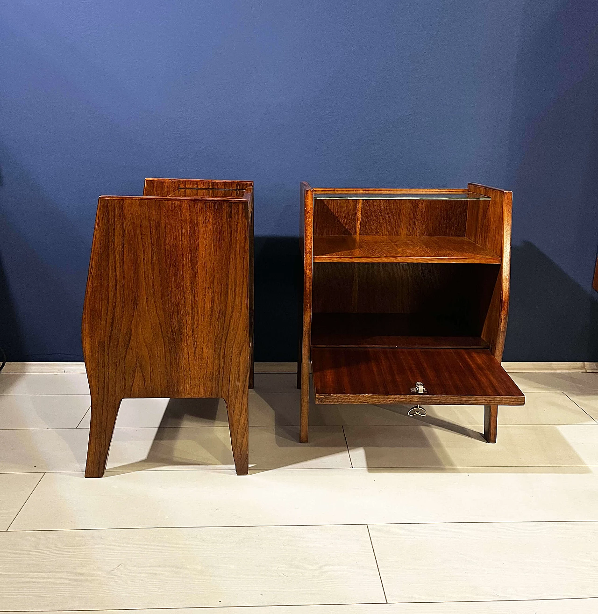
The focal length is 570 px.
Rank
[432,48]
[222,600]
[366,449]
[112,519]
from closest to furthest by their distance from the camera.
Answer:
[222,600], [112,519], [366,449], [432,48]

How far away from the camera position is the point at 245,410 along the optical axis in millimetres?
1481

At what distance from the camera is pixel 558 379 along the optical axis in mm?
2207

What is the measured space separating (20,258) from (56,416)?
65cm

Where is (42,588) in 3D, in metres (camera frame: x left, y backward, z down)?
(0.50, -1.13, 0.55)

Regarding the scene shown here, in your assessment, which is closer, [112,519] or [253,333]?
[112,519]

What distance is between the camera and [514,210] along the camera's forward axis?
2.13 meters

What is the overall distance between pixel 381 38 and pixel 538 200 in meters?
0.81

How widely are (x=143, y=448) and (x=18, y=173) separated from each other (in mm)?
1113

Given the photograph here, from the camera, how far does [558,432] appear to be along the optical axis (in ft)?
5.86

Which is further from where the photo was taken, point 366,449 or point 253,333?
point 253,333

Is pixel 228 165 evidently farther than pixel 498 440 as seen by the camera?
Yes

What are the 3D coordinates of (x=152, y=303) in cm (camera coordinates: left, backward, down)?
(35, -138, -1)

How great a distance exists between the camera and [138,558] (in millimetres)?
1212

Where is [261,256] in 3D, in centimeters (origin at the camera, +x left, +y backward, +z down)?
(14, -215, -19)

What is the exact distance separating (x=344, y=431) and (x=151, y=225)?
87 centimetres

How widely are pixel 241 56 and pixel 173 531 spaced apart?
60.1 inches

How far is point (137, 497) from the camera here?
1424 millimetres

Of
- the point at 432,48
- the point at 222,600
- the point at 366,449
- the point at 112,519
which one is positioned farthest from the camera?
the point at 432,48

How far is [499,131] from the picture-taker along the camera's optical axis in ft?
6.75

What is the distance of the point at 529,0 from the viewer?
6.40 feet

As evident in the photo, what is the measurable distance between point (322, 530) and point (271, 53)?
1.54 m

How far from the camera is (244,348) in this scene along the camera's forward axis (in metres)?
1.43
